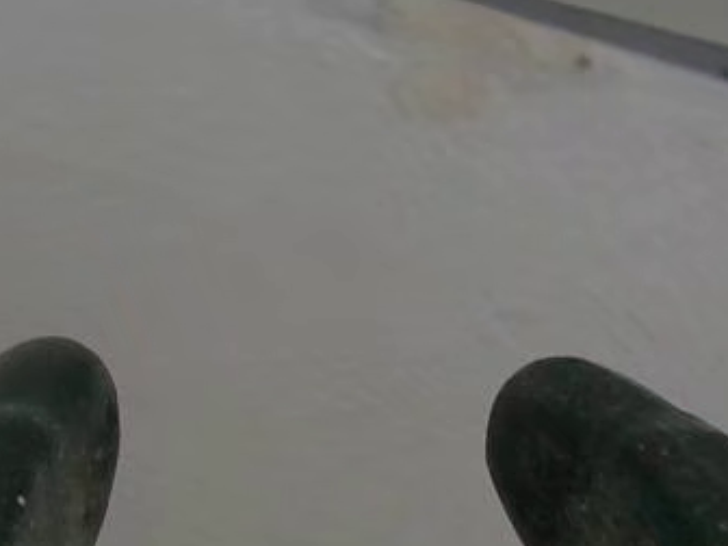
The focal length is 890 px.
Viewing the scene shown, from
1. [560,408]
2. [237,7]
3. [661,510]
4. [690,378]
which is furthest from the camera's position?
[690,378]

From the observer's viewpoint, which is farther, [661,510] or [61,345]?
[61,345]

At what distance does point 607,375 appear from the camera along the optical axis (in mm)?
97

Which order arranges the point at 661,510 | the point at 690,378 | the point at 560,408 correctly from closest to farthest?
the point at 661,510 → the point at 560,408 → the point at 690,378

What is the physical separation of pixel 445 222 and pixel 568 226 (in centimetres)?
4.9

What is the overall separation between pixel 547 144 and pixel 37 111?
0.680 feet

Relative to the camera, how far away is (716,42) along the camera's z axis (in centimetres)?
33.8

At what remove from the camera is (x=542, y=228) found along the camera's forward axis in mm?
373

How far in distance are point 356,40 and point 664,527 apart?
29.3 centimetres

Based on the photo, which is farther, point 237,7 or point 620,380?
point 237,7

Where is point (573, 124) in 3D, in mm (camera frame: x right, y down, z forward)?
(79, -56, 354)

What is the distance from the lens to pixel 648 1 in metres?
0.332

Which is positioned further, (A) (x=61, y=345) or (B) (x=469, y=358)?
(B) (x=469, y=358)

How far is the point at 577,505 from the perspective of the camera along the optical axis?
0.286ft

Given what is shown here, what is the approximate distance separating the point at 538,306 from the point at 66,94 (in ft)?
0.715

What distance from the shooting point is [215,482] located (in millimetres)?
436

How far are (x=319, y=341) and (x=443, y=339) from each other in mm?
55

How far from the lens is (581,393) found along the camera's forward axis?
0.308ft

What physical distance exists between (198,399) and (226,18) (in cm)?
17.8

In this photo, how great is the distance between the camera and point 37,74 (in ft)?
1.157

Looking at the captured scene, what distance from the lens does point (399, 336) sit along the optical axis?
39.7cm

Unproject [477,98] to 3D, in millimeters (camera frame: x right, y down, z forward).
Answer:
(42, -66, 351)

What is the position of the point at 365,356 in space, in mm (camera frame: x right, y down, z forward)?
(0, 38, 402)
